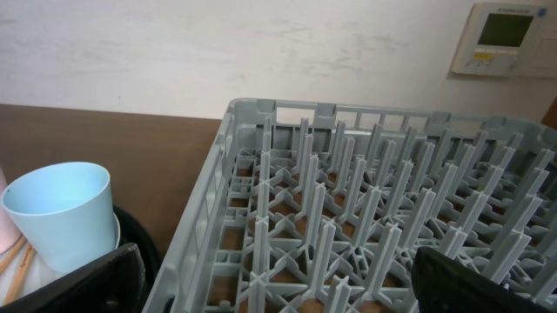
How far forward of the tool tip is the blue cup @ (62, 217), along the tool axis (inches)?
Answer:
~3.9 in
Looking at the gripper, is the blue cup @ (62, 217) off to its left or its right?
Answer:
left
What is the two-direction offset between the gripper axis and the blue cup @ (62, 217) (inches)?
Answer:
left: 6.4 in, then down: 2.4 in
